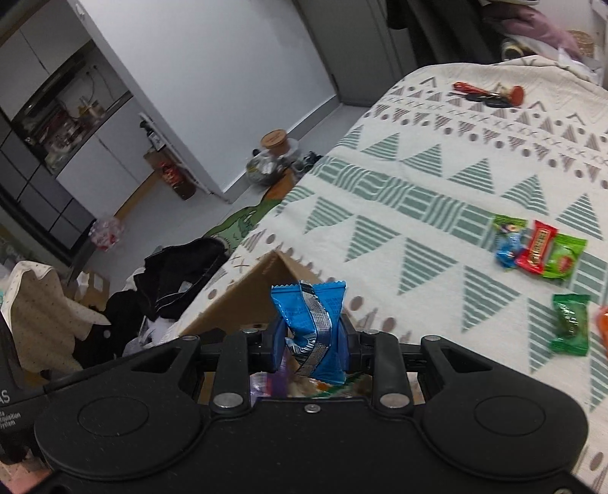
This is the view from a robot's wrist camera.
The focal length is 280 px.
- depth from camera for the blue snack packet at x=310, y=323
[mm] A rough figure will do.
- ~121 millimetres
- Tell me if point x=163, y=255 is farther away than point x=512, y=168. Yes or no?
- yes
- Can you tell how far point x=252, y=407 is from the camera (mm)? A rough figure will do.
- ~55 millimetres
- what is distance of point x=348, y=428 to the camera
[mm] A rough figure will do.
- ~49 millimetres
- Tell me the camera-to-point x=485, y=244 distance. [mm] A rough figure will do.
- ~284 millimetres
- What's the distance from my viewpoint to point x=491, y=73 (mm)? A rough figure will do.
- ~425 millimetres
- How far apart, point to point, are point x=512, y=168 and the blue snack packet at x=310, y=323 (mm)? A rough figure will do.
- ~376 millimetres
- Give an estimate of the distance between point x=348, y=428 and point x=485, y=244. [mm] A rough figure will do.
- ~307 millimetres
